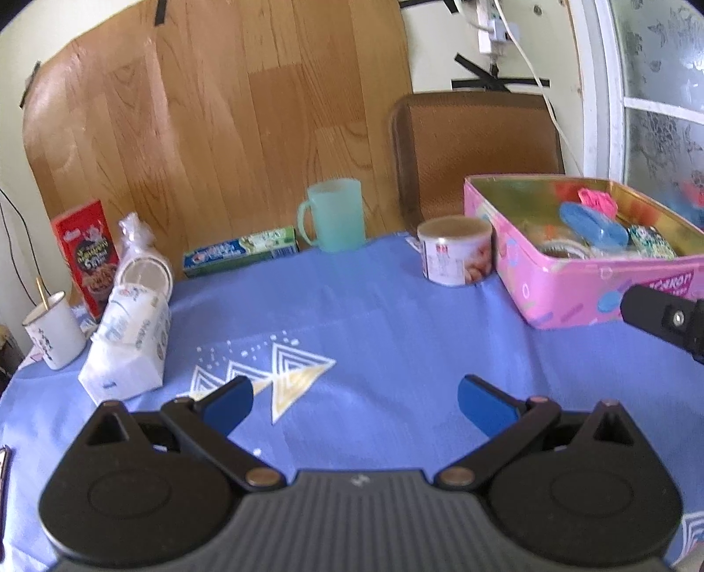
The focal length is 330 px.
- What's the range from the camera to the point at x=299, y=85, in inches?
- Approx. 17.5 inches
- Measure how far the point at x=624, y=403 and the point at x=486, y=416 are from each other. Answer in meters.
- Approx. 0.168 meters
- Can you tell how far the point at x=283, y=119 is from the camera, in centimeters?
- Approx. 47.2 centimeters
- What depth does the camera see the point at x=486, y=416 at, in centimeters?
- Approx. 11.1 centimeters
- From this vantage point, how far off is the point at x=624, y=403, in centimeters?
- Approx. 17.7 centimeters
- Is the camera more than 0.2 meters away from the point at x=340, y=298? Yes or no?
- Yes
